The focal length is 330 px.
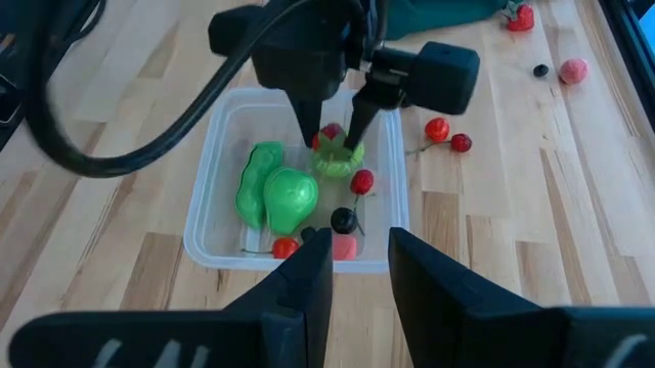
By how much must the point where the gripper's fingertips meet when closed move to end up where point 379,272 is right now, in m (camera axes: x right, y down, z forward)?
(0.034, 0.061, 0.194)

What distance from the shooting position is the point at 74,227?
0.323m

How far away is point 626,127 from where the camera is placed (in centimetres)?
39.5

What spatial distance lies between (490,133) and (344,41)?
10.75 inches

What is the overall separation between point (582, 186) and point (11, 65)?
0.696 metres

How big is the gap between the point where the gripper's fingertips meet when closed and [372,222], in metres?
0.224

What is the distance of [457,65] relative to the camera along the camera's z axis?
0.197m

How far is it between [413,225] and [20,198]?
40.1 centimetres

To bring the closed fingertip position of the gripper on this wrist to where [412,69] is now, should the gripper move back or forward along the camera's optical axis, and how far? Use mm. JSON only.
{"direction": "forward", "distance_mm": 96}

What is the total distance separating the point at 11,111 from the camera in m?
0.380

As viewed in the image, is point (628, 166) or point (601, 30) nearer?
point (628, 166)

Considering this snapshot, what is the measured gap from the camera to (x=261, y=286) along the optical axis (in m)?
0.067

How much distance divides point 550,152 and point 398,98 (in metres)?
0.247

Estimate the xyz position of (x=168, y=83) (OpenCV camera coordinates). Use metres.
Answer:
(-0.203, -0.128, 0.411)

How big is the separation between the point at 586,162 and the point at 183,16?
1.814 ft

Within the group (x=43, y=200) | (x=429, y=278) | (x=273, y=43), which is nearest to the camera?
(x=429, y=278)

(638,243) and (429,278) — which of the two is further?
(638,243)

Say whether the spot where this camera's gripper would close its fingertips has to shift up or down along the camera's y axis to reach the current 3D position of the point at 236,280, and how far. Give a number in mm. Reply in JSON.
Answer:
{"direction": "down", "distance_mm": 69}

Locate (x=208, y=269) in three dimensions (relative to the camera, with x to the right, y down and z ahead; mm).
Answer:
(-114, 78, 307)

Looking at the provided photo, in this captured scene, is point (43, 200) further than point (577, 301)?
Yes

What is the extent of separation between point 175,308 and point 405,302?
27.0 cm

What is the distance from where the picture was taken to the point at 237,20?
0.210 m

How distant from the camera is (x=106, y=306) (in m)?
0.291

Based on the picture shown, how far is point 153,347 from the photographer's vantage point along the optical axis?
0.036m

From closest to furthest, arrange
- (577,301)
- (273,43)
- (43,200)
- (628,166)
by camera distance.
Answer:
(273,43), (577,301), (43,200), (628,166)

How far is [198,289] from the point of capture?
0.299 m

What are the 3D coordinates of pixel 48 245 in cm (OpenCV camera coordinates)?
(-27.1, 5.8, 31.5)
